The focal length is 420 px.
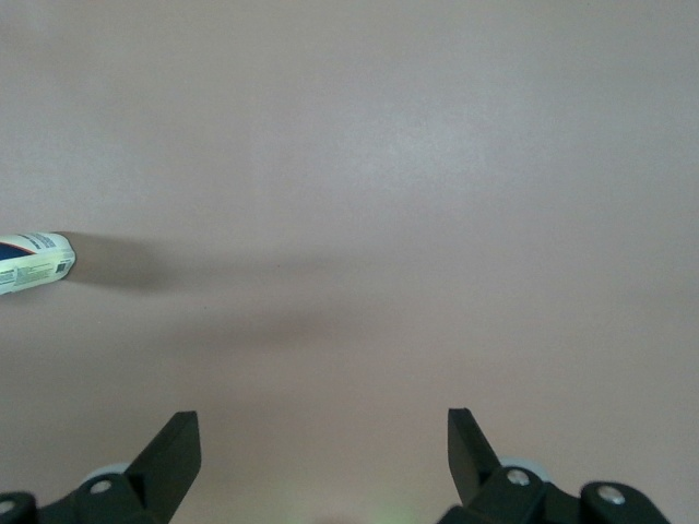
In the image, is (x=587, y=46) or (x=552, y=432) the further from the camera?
(x=552, y=432)

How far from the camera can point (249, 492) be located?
68.9 cm

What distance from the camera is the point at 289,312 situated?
0.640 meters

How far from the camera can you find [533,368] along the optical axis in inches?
25.80

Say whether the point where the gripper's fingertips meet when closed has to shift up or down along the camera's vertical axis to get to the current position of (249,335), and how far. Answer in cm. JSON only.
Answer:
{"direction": "down", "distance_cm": 5.0}

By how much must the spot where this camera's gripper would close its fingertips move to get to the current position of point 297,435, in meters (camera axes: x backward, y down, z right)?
(-0.508, 0.214, -0.076)

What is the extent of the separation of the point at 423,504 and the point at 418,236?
17.53 inches

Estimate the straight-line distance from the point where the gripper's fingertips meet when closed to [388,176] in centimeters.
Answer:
48.6

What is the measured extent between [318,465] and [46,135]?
0.642 metres

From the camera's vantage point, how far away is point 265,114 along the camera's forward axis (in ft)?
1.944

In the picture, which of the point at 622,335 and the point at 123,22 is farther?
the point at 622,335

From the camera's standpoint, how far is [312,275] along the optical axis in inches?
24.84

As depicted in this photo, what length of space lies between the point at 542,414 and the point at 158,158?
2.302ft

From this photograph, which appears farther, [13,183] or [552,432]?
[552,432]

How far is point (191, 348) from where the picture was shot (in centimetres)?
64.8

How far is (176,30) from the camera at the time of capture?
1.884ft

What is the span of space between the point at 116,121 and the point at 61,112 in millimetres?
77

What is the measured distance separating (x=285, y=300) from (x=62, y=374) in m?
0.372

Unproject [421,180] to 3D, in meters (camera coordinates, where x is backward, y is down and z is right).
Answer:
(-0.609, -0.120, 0.100)

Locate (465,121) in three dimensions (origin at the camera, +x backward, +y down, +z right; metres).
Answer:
(-0.595, -0.201, 0.161)

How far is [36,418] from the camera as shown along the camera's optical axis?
0.666 m

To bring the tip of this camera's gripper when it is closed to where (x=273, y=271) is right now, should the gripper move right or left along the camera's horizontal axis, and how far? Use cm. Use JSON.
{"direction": "left", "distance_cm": 10.6}

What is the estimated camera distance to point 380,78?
585 millimetres

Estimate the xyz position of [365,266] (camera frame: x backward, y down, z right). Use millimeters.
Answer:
(-629, 5, 20)

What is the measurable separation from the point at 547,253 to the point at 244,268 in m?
0.452
